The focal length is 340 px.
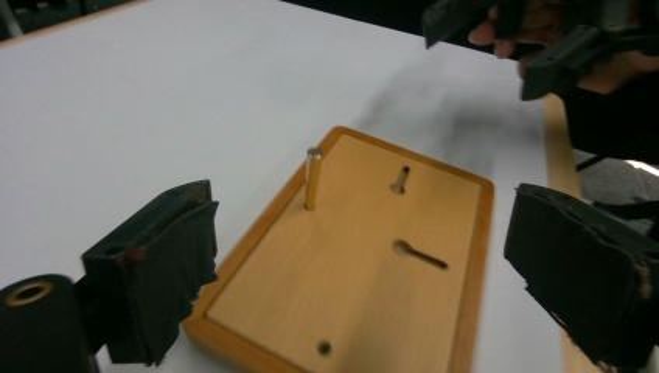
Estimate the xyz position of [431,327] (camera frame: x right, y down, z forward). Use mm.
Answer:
(46, 63, 152)

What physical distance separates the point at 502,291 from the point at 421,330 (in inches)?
2.85

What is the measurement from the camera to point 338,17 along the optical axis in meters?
0.478

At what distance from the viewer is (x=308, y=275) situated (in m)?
0.163

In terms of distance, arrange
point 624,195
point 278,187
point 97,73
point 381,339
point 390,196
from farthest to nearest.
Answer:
point 624,195, point 97,73, point 278,187, point 390,196, point 381,339

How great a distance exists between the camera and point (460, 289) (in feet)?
0.549

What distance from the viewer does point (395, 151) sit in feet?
0.785

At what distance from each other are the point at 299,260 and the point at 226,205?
73 mm

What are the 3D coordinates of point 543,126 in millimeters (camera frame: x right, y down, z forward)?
(209, -59, 328)

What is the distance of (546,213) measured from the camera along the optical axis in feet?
0.264

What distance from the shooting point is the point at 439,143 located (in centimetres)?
28.8

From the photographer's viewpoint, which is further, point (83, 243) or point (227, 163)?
point (227, 163)

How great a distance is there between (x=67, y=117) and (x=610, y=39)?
358 mm

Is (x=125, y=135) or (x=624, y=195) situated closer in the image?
(x=125, y=135)

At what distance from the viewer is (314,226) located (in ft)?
0.607

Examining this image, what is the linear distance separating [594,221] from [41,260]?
0.235 meters

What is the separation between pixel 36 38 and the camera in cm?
34.1

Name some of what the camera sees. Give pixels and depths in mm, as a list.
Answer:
- white worktop (156,100): 288 mm
- wooden board (350,257): 174 mm
- peg (311,179): 177 mm
